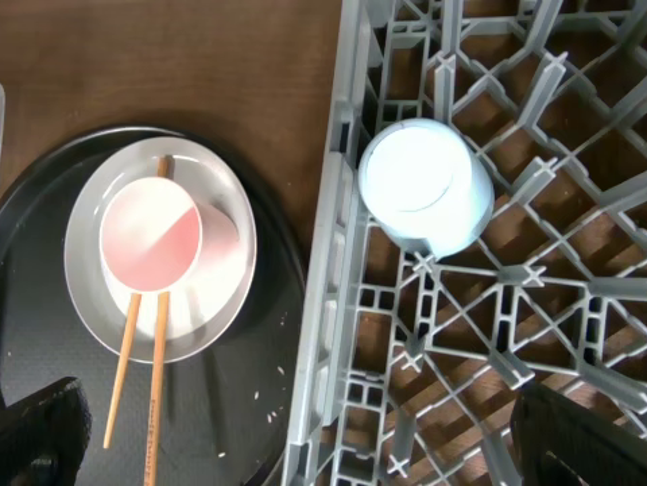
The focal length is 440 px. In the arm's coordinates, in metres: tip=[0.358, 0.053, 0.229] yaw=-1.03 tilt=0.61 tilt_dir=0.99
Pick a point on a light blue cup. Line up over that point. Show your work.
Light blue cup: pixel (425, 186)
Spot straight below the gripper: (387, 329)
Gap right in the picture ≈ 0.028 m
Gap up in the picture ≈ 0.076 m
Picture right, in the arm's axes = (cos(yaw), sin(yaw)) = (cos(-1.03), sin(-1.03)) = (0.515, -0.857)
Picture up, in the arm's axes = (-sin(yaw), cos(yaw)) = (0.857, 0.515)
Move = gap right × picture right + gap up × picture up = 0.028 × (0.515, -0.857) + 0.076 × (0.857, 0.515) = (0.080, 0.015) m
Target = tip + move = (0.358, 0.053) + (0.080, 0.015) = (0.438, 0.068) m
Length of the move = √(0.080² + 0.015²) = 0.081 m
Lined up already (within 0.02 m)? 0.081 ≥ 0.02, so no
